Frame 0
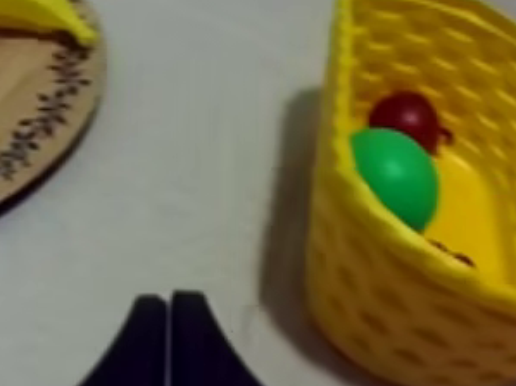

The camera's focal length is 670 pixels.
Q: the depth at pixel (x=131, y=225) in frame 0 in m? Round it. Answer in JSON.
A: {"estimate_m": 0.33}
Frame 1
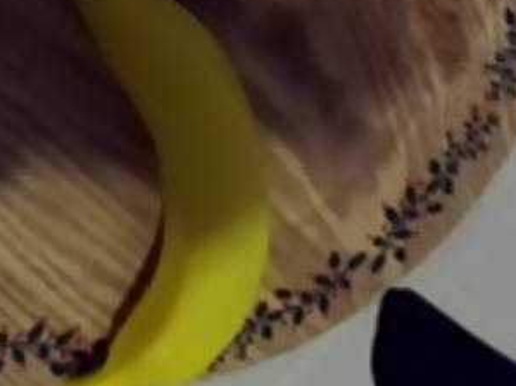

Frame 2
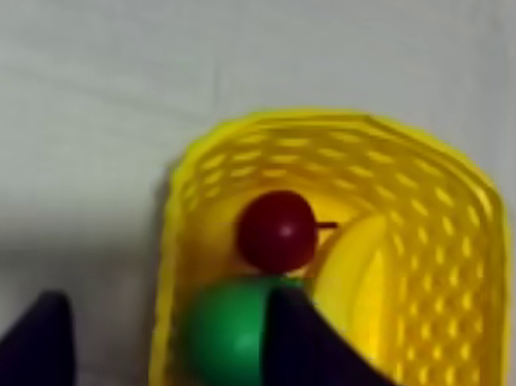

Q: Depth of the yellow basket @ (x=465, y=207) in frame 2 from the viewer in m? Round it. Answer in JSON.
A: {"estimate_m": 0.35}
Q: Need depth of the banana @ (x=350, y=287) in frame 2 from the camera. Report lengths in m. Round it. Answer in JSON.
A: {"estimate_m": 0.40}
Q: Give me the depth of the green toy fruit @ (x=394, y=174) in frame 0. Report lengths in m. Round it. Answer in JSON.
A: {"estimate_m": 0.33}
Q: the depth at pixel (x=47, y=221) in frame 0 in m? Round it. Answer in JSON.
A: {"estimate_m": 0.31}
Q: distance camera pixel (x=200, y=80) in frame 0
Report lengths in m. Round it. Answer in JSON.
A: {"estimate_m": 0.42}
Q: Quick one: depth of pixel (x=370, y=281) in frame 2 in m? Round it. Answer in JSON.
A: {"estimate_m": 0.41}
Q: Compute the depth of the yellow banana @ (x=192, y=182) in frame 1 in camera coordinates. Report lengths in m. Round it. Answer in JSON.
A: {"estimate_m": 0.18}
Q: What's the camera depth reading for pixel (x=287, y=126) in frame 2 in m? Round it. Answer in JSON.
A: {"estimate_m": 0.32}
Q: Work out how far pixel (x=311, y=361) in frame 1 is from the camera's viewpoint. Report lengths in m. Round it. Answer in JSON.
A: {"estimate_m": 0.29}
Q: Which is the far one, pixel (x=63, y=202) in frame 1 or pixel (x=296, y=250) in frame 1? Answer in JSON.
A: {"estimate": "pixel (x=296, y=250) in frame 1"}
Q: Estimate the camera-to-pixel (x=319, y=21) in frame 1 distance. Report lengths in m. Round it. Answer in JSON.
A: {"estimate_m": 0.21}
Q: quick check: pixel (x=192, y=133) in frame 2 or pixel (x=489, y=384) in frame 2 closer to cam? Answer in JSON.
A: {"estimate": "pixel (x=489, y=384) in frame 2"}
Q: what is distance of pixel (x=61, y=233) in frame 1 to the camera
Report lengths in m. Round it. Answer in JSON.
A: {"estimate_m": 0.21}
